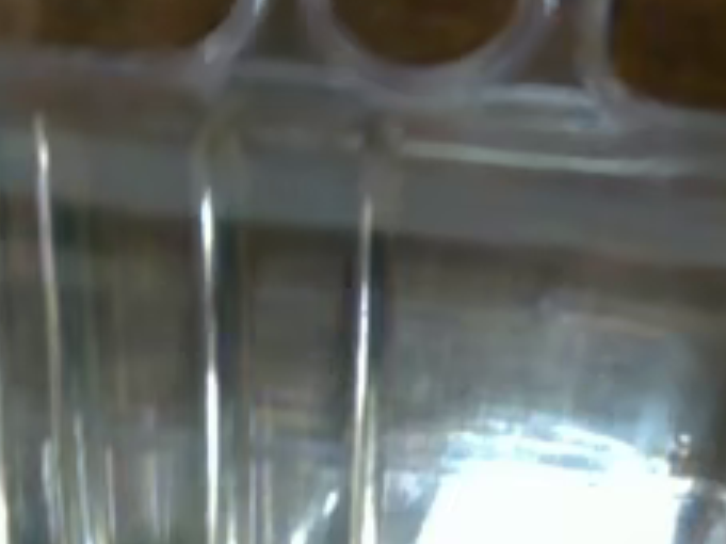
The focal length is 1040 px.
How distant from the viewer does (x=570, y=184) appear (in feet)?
0.23

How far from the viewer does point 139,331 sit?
0.242ft

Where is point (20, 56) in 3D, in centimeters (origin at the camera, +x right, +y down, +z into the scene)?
(-2.4, -1.5, 7.2)

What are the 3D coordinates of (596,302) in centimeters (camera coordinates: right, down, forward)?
(1.7, 0.2, 7.5)

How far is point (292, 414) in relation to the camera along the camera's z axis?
77 mm

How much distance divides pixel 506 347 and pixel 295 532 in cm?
2.2

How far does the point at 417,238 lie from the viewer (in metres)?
0.07

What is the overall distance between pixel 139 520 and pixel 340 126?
0.03 m

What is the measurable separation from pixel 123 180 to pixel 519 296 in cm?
2.9

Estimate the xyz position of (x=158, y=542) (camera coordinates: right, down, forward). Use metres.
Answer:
(-0.016, 0.021, 0.079)

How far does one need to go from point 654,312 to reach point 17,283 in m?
0.04

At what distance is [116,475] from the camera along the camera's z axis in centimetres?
7.7

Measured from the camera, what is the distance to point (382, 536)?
0.264ft

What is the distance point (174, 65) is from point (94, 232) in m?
0.01

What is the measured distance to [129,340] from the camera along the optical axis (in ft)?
0.24

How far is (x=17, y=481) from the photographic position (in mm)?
77

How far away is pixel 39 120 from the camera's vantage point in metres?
0.07
